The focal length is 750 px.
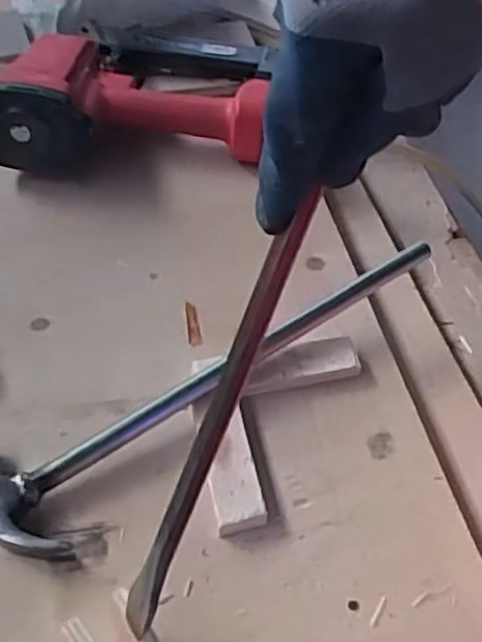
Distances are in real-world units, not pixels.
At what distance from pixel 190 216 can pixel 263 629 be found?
1.130 feet

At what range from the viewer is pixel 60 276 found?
604mm

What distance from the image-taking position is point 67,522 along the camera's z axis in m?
0.475

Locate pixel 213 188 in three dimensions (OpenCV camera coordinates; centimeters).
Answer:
(-2.5, -12.0, 67.1)

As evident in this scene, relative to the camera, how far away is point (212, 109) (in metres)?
0.676

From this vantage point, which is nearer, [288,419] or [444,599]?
[444,599]

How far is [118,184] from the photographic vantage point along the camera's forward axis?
672mm

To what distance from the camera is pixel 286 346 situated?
53.9cm

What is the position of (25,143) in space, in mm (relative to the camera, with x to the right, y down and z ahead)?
(-184, -152, 640)

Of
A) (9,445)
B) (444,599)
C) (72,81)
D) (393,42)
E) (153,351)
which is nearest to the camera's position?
(393,42)

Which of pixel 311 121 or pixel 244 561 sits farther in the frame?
pixel 244 561

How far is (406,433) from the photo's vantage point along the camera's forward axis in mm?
519

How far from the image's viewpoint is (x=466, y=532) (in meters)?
0.476

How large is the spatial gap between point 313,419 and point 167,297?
15.5 cm

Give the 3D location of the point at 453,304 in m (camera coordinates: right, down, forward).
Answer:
(0.189, -0.014, 0.655)

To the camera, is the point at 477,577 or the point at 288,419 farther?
the point at 288,419

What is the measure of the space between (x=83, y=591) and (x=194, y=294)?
235 millimetres

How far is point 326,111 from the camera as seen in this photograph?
0.253m

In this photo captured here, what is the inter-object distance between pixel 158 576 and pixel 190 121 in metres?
0.445

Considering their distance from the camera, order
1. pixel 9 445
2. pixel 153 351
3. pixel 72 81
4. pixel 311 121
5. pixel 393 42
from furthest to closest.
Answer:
1. pixel 72 81
2. pixel 153 351
3. pixel 9 445
4. pixel 311 121
5. pixel 393 42

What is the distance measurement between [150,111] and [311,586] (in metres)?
0.434

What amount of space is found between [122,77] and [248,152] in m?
0.142

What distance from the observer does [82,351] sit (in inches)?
22.01
